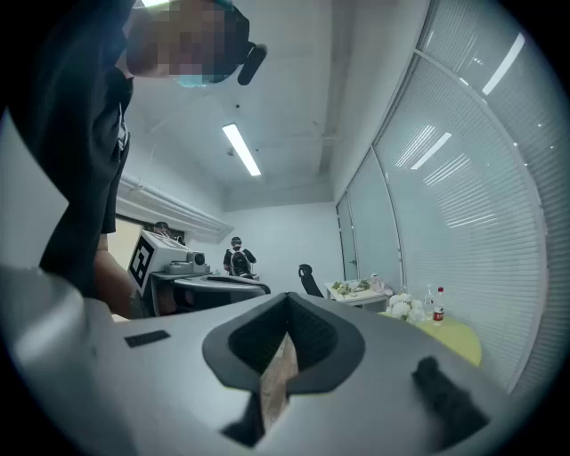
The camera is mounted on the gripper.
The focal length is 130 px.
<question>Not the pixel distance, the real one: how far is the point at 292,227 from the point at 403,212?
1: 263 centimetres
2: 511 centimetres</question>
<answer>1</answer>
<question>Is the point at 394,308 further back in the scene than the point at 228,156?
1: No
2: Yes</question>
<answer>1</answer>
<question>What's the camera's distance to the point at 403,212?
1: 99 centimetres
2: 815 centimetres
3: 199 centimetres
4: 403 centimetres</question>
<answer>1</answer>
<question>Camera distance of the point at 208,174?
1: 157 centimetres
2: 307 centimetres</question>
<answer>2</answer>
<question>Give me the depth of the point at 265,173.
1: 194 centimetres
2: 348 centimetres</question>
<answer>2</answer>
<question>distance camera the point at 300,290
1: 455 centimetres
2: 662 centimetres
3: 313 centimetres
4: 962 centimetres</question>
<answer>3</answer>
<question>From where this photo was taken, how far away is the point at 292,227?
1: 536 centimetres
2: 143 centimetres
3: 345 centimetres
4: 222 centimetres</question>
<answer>3</answer>
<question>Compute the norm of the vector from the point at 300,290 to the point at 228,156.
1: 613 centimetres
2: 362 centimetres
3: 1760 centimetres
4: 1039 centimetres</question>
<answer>2</answer>
